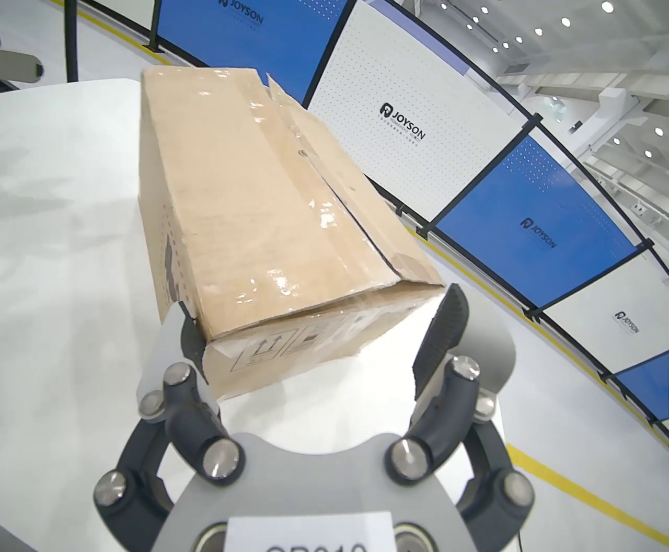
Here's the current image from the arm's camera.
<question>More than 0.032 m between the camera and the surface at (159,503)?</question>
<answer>Yep</answer>
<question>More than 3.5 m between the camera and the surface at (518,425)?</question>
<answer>Nope</answer>
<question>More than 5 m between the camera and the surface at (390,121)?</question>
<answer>Nope</answer>
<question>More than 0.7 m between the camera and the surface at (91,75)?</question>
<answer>Yep</answer>
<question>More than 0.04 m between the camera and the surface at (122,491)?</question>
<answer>Yep</answer>
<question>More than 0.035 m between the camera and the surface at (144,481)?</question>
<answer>Yep</answer>
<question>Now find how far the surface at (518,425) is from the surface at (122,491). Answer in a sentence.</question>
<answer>It comes to 2.02 m.</answer>
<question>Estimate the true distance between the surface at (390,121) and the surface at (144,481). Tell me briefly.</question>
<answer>Somewhere around 2.40 m.</answer>
